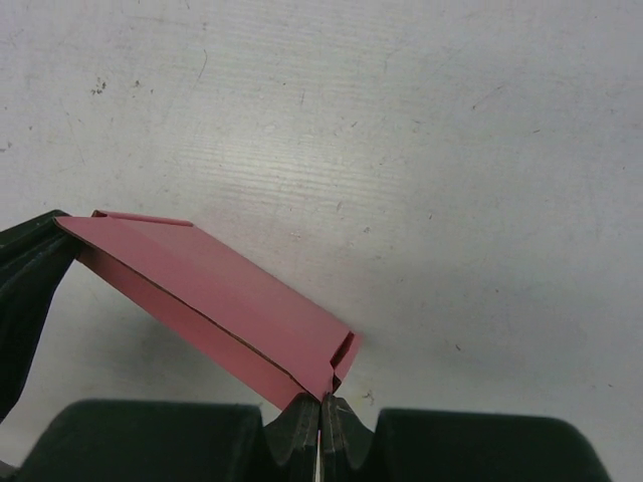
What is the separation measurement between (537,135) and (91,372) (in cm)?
31.7

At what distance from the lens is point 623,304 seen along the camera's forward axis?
0.22 m

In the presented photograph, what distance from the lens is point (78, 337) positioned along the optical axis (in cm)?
26.2

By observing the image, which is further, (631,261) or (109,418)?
(631,261)

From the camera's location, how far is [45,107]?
26.1 cm

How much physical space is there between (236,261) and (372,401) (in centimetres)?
11.8

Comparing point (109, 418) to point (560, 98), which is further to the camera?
point (560, 98)

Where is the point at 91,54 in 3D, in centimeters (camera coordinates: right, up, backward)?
(-14.9, 12.1, -25.6)

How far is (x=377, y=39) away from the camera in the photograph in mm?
234

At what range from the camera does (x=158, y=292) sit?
16.1 centimetres

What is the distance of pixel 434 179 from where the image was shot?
0.762 ft

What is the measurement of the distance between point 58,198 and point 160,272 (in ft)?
0.52

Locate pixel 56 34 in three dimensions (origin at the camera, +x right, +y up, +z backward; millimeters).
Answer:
(-174, 136, -258)

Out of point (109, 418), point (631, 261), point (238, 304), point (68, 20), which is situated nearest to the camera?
point (109, 418)

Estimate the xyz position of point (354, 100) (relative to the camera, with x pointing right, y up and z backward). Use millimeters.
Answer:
(21, 83, -237)

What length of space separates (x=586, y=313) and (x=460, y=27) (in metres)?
0.18

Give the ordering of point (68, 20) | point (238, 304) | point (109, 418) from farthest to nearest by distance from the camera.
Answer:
point (68, 20) → point (238, 304) → point (109, 418)

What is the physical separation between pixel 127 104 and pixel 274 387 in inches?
8.12

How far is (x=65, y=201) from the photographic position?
0.856 ft

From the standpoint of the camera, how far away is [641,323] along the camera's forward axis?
220mm

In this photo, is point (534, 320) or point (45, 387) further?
point (45, 387)

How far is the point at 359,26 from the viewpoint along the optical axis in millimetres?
235

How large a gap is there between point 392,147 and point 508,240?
0.285 feet
